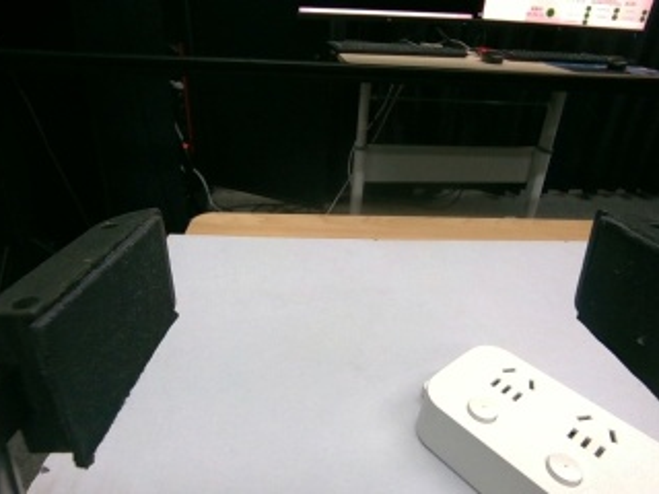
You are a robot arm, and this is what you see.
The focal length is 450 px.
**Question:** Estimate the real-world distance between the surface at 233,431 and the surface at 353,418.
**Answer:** 7 centimeters

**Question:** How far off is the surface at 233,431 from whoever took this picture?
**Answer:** 24 centimeters

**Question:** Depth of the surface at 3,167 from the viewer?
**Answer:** 115 centimeters

